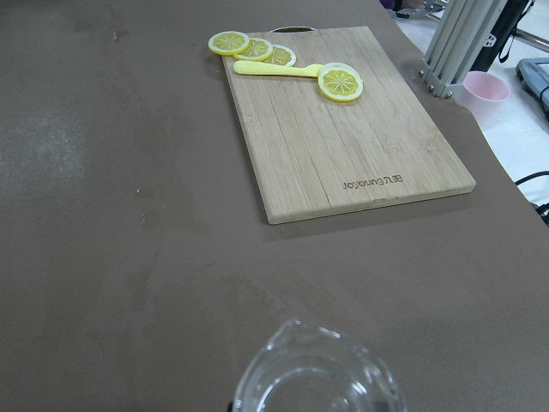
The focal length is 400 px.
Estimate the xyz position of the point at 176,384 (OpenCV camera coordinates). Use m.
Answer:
(-0.077, 0.140, 0.309)

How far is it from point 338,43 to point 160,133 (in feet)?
0.986

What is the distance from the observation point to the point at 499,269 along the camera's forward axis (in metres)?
0.398

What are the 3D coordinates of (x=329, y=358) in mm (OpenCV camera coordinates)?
(43, 123, 318)

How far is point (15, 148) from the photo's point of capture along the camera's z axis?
1.432 ft

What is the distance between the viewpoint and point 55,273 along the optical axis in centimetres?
35.4

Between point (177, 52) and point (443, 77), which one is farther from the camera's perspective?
point (177, 52)

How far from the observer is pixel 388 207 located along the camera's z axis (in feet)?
1.421

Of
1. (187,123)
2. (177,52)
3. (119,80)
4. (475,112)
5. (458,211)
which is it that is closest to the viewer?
(458,211)

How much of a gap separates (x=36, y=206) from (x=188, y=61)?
28.7 centimetres

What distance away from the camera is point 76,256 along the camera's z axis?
366 mm

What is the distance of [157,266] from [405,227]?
25.4 cm

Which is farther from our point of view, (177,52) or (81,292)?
(177,52)

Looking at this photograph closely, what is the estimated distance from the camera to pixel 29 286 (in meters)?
0.345

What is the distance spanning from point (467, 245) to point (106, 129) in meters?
0.422

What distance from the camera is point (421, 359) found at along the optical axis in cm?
33.8

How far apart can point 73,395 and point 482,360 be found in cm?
33.4

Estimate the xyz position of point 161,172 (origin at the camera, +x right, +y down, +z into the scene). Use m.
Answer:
(-0.125, -0.036, 0.436)

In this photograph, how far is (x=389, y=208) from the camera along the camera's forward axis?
432 millimetres

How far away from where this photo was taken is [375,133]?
478 millimetres

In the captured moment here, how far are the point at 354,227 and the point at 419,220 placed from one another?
7.3 centimetres

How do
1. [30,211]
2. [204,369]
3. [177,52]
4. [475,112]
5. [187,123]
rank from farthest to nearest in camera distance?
[475,112] → [177,52] → [187,123] → [30,211] → [204,369]

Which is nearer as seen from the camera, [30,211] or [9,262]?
[9,262]
